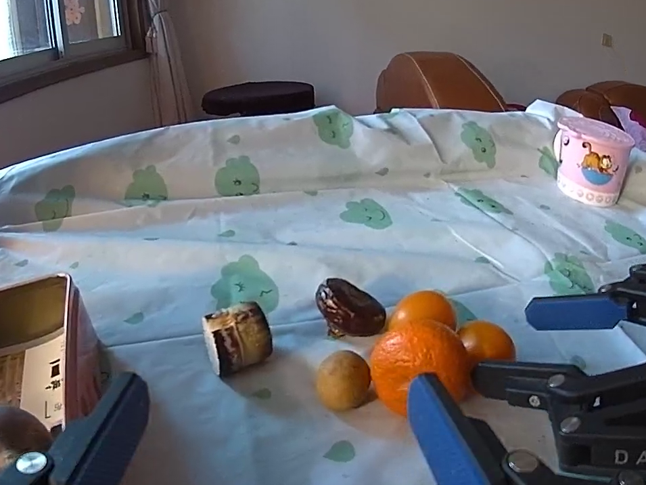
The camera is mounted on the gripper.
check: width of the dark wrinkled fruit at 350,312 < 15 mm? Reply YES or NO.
NO
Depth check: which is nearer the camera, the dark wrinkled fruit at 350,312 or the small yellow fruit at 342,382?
The small yellow fruit is nearer.
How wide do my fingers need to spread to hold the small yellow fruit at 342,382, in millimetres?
roughly 25 mm
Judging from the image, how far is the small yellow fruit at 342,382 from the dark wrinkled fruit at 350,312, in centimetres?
roughly 4.6 cm
